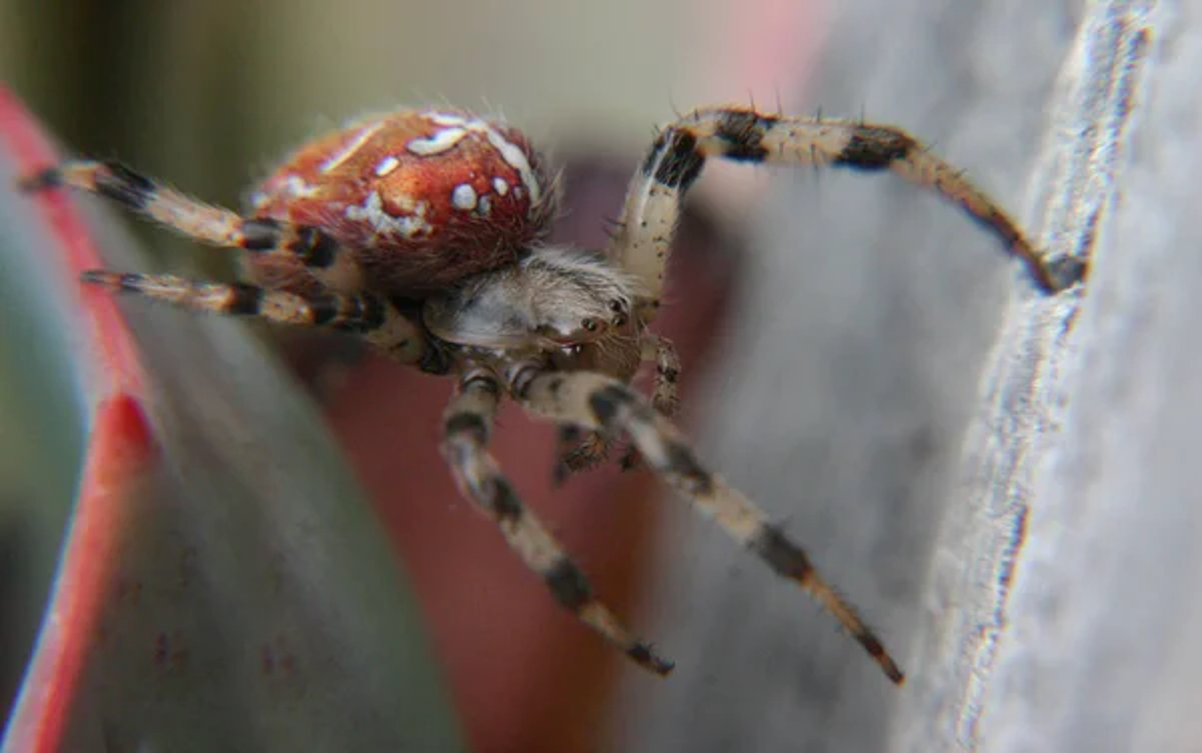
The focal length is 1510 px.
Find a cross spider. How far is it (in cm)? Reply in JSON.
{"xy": [511, 293], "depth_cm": 4.1}
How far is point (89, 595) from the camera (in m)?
0.027
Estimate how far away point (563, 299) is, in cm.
4.0
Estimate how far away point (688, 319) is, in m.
0.050
